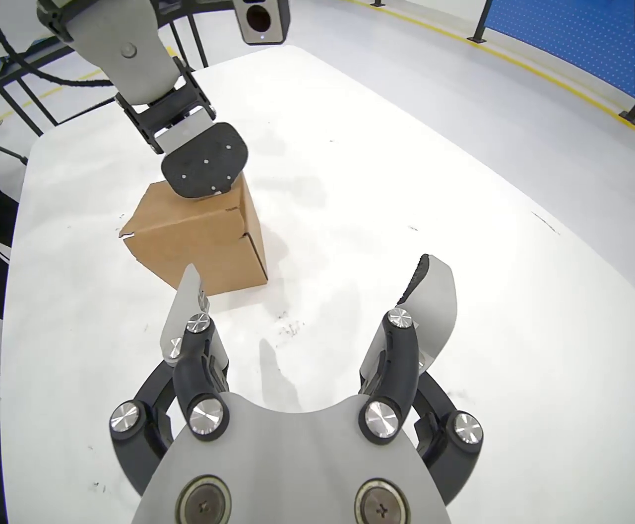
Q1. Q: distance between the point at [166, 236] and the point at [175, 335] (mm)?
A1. 97 mm

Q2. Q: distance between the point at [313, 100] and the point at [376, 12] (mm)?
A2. 3530 mm

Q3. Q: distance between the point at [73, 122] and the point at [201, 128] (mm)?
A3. 522 mm

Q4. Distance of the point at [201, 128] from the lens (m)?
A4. 0.157 m

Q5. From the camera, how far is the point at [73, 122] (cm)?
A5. 45.5 cm

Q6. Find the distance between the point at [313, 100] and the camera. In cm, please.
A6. 40.2 cm

